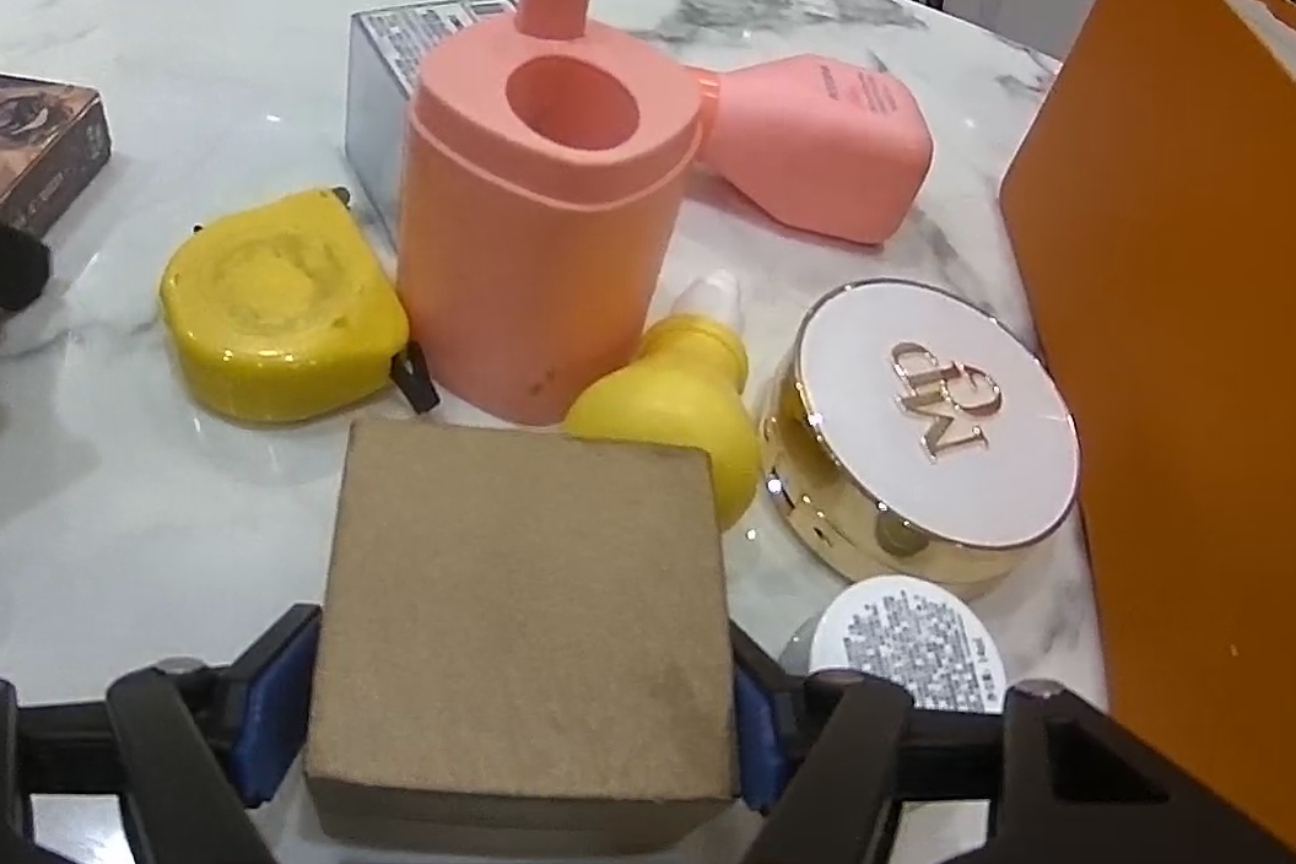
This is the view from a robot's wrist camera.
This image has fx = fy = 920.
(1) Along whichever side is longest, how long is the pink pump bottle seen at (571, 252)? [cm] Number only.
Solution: 7.7
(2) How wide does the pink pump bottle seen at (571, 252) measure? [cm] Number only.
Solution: 4.9
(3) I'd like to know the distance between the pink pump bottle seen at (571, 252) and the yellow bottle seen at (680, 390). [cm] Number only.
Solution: 2.9
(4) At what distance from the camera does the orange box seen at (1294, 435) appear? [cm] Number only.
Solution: 12.3
